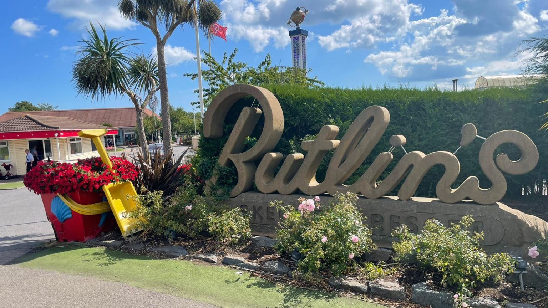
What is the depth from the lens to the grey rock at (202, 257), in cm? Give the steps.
Edge pixels: (189, 256), (218, 259)
Physical size across the view ≈ 39.8 cm
Size in pixels = √((218 - 189)² + (259 - 256)²) = 29 px
Focal length ≈ 350 px
Depth = focal length × physical size / size in pixels = 350 × 39.8 / 29 = 480.3 cm
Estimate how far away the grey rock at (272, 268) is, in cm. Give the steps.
Edge pixels: (261, 265), (288, 271)
Physical size across the view ≈ 35.3 cm
Size in pixels = √((288 - 261)² + (271 - 265)²) = 28 px
Depth = focal length × physical size / size in pixels = 350 × 35.3 / 28 = 441.2 cm
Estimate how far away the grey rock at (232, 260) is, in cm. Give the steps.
Edge pixels: (221, 260), (246, 260)
Physical size across the view ≈ 33.6 cm
Size in pixels = 246 - 221 = 25 px
Depth = focal length × physical size / size in pixels = 350 × 33.6 / 25 = 470.4 cm
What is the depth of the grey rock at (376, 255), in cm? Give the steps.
Edge pixels: (364, 255), (391, 255)
Physical size across the view ≈ 34.2 cm
Size in pixels = 391 - 364 = 27 px
Depth = focal length × physical size / size in pixels = 350 × 34.2 / 27 = 443.3 cm
